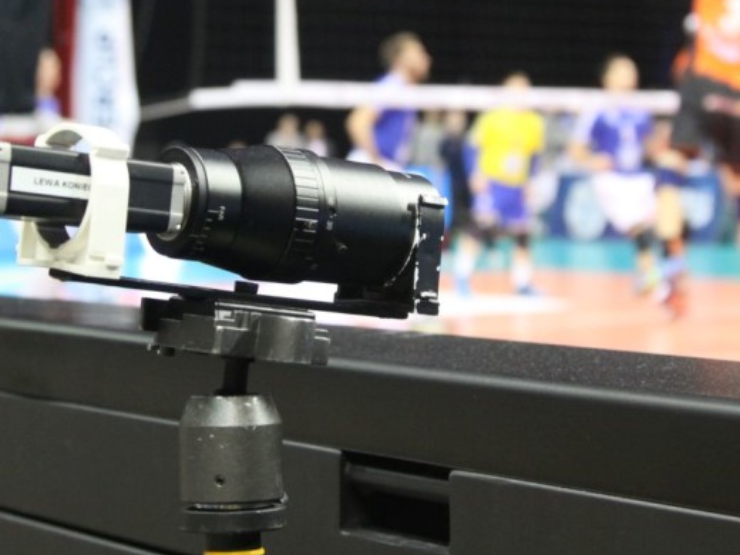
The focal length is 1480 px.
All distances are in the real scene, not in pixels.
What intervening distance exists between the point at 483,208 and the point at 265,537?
7.66 metres

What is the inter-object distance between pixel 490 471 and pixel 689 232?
46.6 ft

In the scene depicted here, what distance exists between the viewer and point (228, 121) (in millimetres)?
15332

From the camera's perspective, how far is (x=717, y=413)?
38.0 inches

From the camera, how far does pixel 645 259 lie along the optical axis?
8345mm

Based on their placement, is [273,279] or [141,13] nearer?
[273,279]

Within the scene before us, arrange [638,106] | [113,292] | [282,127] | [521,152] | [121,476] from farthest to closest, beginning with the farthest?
[282,127]
[638,106]
[521,152]
[113,292]
[121,476]

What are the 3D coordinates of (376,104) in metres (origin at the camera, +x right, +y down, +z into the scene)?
(0.04, -0.95, 8.07)

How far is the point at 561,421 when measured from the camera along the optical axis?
41.6 inches

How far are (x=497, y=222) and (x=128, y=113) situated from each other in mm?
2928

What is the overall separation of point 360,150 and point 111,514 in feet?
24.4

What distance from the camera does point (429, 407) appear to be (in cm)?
116

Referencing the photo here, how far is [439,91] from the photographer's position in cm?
1004

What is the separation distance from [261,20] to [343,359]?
14022 mm

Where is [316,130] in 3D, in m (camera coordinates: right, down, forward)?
(-0.53, -1.47, 14.66)

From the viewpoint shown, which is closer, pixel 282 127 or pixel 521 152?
pixel 521 152

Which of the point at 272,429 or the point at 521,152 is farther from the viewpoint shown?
the point at 521,152

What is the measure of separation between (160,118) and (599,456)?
1435cm

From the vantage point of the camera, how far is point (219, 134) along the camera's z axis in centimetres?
1524

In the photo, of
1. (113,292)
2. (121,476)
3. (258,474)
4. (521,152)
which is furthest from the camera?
(521,152)

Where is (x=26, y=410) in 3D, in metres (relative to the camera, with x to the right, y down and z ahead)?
(-0.35, 0.14, 1.51)

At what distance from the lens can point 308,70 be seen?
1513 cm

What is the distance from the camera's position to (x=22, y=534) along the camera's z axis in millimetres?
1525
